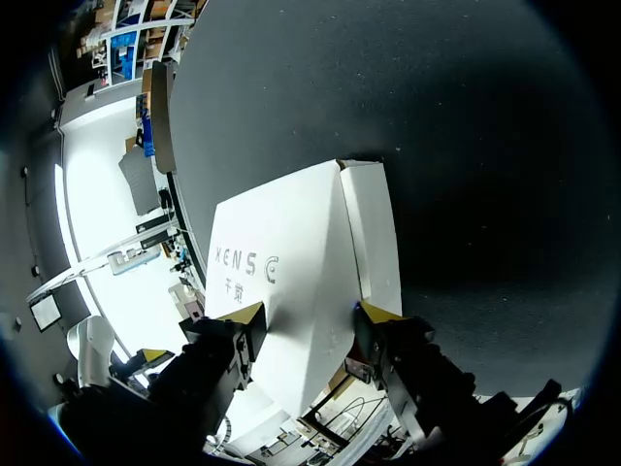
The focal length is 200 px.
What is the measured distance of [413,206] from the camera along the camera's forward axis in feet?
0.361

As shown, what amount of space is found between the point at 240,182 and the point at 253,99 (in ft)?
0.364

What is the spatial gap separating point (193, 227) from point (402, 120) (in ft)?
2.308

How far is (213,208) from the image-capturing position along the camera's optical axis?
1.222ft

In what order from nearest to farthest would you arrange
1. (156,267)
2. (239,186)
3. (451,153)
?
(451,153) → (239,186) → (156,267)

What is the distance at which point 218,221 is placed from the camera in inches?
7.79

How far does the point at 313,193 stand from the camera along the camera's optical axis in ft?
0.341

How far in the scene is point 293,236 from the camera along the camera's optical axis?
112 mm

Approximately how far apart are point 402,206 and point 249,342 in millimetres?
113

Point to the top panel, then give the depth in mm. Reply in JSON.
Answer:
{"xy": [281, 282], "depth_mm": 114}

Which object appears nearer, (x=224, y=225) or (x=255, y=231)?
(x=255, y=231)

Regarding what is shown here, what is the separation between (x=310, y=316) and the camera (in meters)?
0.097

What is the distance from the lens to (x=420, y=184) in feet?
0.336

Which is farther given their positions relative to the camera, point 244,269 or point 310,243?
point 244,269

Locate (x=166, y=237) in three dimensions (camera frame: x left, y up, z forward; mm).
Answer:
(1011, -25, 1153)

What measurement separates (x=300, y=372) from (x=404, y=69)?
18.1 cm

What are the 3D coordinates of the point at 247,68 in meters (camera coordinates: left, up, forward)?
(0.073, 0.186, 0.167)

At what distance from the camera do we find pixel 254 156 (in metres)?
0.210
